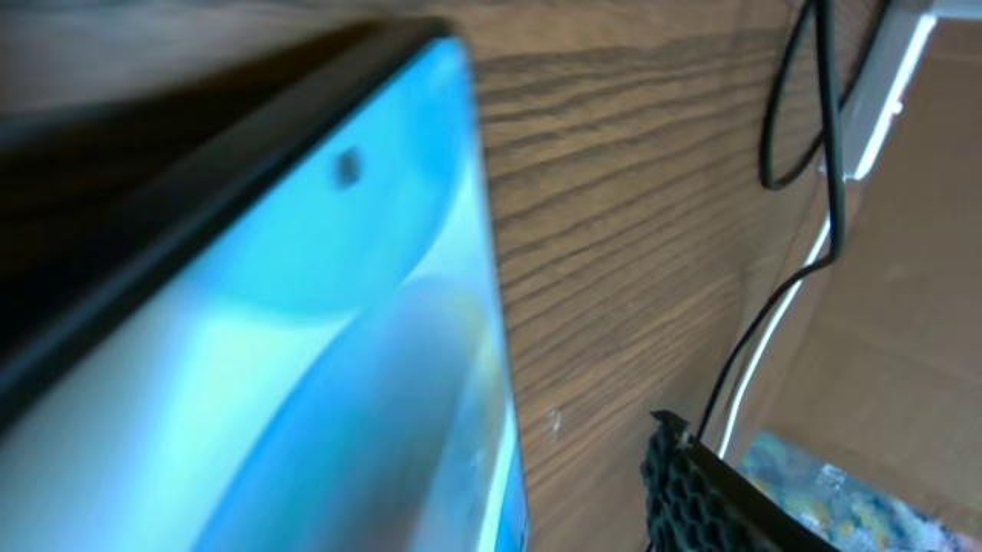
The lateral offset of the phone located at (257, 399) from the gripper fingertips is 3 centimetres to the left.
